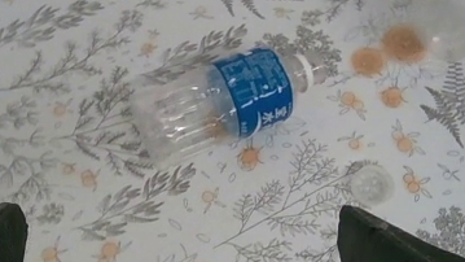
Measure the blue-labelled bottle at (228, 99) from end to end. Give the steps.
Real span ≈ 17.7 cm
Edges: (139, 131), (325, 66)
Apparent span = √((325 - 139)² + (131 - 66)²) = 197 px
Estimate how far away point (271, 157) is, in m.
0.428
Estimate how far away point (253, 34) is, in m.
0.468
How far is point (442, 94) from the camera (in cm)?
44.6
